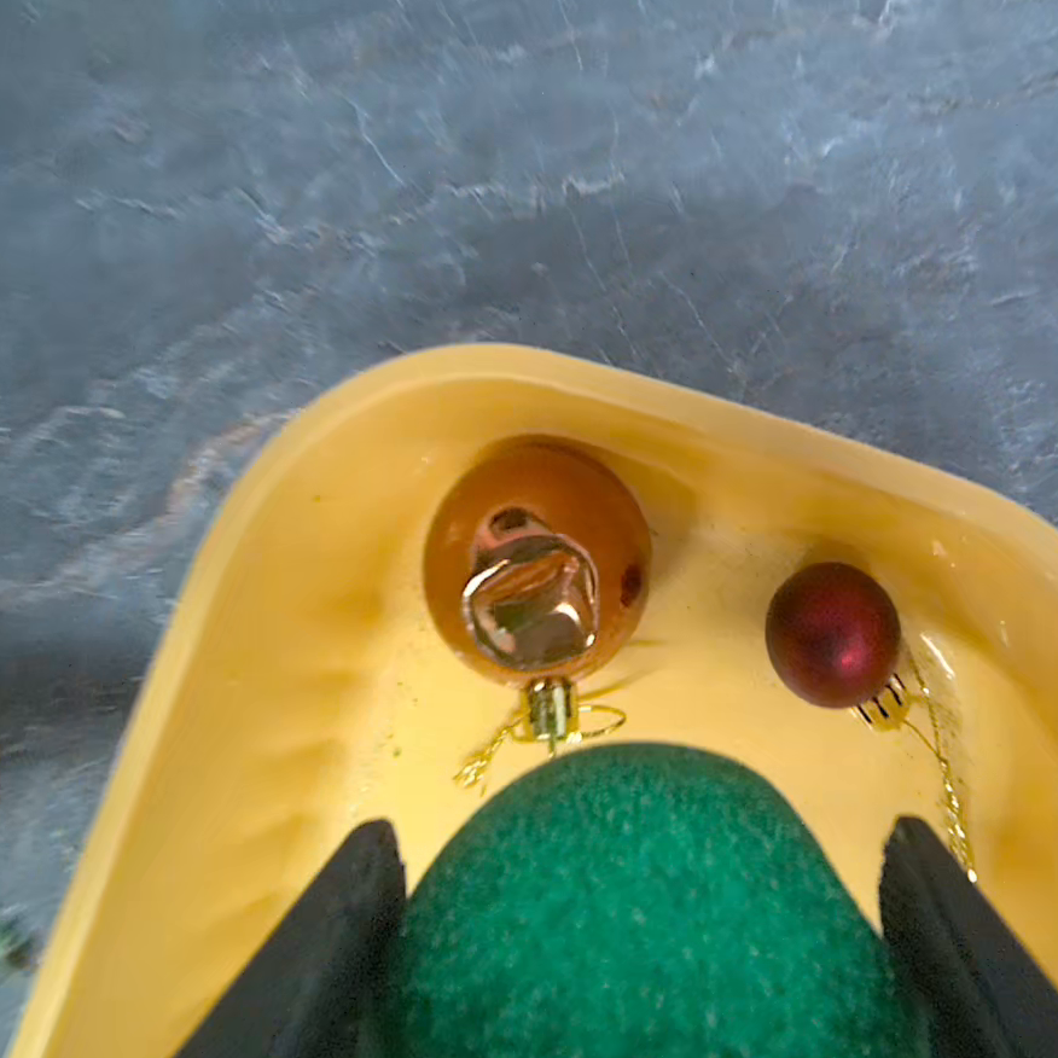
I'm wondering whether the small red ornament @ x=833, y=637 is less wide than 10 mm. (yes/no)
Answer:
no
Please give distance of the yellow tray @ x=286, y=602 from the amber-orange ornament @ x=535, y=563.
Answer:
around 49 mm
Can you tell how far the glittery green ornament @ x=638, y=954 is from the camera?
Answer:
around 69 mm
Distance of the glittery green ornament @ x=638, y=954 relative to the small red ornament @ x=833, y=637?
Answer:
around 100 mm
